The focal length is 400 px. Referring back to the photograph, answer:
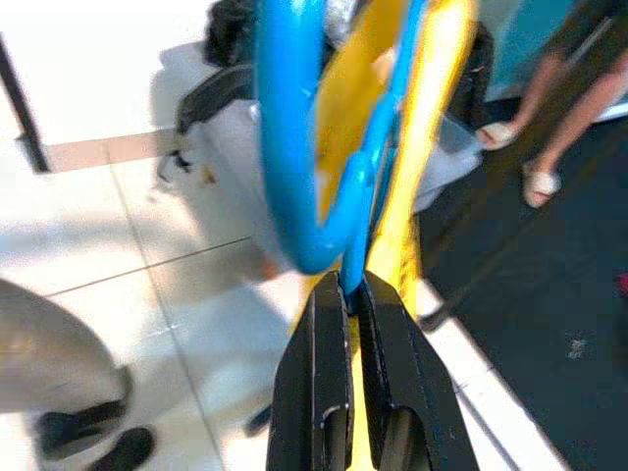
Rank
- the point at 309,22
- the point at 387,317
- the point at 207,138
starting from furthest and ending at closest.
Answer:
1. the point at 207,138
2. the point at 387,317
3. the point at 309,22

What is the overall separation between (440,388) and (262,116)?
0.06 metres

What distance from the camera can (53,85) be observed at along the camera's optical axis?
2.957 feet

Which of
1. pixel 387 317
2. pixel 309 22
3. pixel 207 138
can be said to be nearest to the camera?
pixel 309 22

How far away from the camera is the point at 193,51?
0.91m

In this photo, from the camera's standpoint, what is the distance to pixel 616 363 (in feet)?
3.18

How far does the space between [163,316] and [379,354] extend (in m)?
0.89

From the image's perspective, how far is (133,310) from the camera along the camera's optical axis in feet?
2.86

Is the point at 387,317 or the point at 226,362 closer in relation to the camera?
the point at 387,317

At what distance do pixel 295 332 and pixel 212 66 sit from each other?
90.0 cm

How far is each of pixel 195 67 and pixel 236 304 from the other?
0.55 metres

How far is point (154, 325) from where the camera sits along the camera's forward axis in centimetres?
86.2

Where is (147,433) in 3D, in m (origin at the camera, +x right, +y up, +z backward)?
(-0.303, -0.368, -0.717)

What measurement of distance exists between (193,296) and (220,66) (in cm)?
52.2

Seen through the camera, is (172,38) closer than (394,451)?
No

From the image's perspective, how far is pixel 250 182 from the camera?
0.70 m

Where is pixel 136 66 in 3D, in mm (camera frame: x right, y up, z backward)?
(-413, 387, -917)

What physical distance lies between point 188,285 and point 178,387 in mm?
234

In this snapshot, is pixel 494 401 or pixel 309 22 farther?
pixel 494 401

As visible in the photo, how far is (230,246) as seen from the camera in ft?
3.36

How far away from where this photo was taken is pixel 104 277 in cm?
90.2

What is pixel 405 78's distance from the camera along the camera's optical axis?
0.388 feet

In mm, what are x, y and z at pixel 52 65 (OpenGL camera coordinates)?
(-578, 370, -869)
